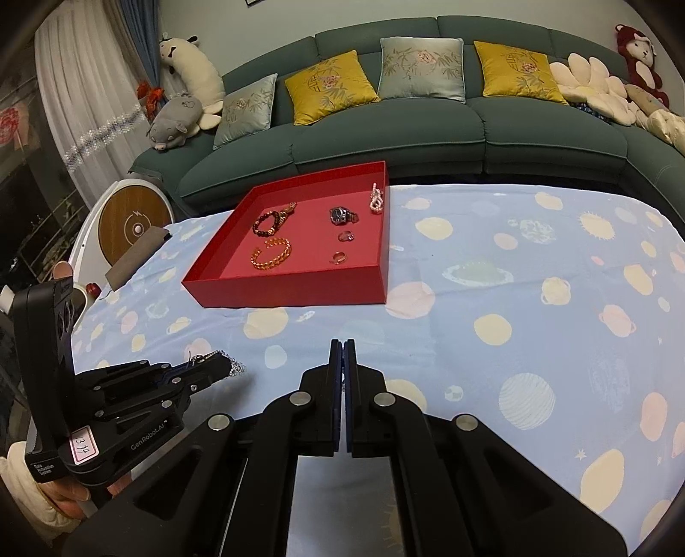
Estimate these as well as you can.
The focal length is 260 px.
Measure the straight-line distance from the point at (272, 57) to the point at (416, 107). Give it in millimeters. About 1049 mm.
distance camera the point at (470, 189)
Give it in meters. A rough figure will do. Somewhere near 0.35 m.
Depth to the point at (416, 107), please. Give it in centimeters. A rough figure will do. Looks like 83 cm.
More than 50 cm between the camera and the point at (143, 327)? No.
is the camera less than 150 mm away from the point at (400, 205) No.
